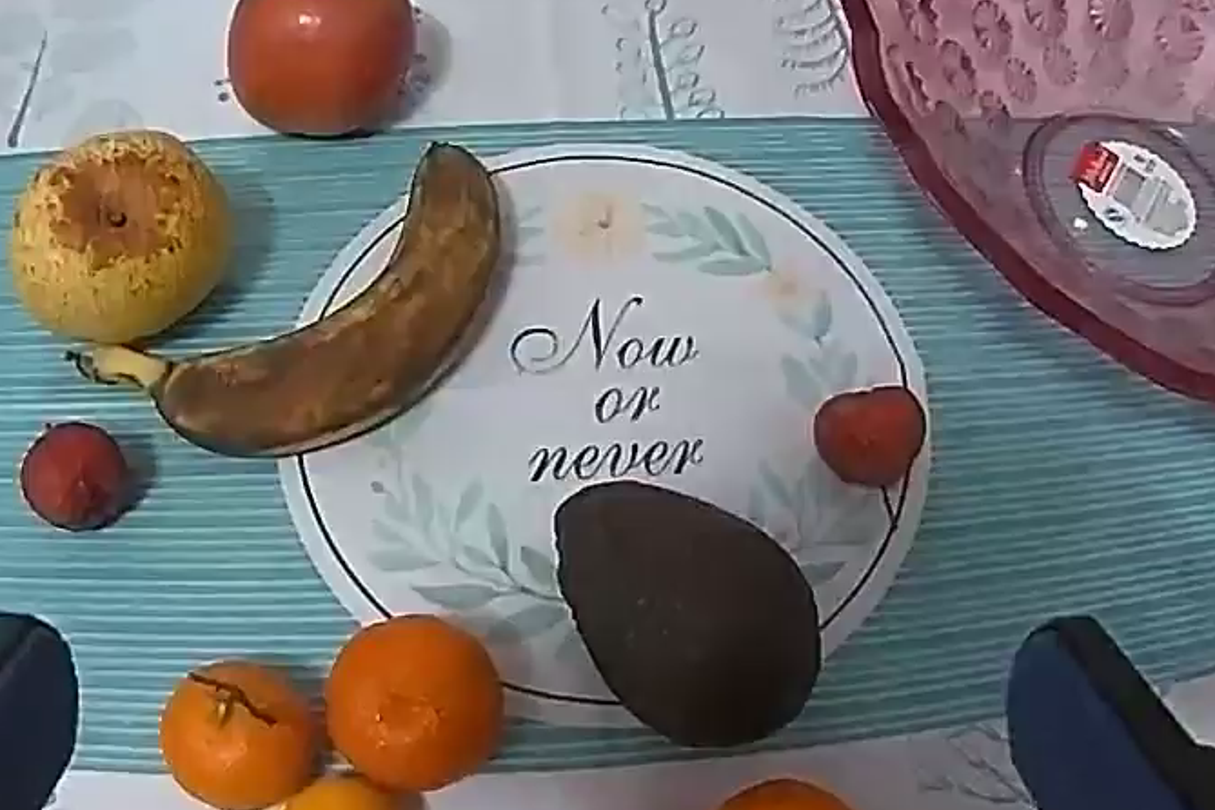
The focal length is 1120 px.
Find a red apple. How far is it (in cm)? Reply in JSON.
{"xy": [324, 44], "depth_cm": 36.6}
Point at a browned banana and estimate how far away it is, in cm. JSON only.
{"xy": [356, 316], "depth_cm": 32.2}
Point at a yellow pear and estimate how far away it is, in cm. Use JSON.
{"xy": [120, 238], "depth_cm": 31.5}
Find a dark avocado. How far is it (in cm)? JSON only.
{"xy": [683, 616], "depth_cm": 25.9}
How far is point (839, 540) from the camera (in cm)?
31.6
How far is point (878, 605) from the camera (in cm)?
30.5
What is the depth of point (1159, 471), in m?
0.327
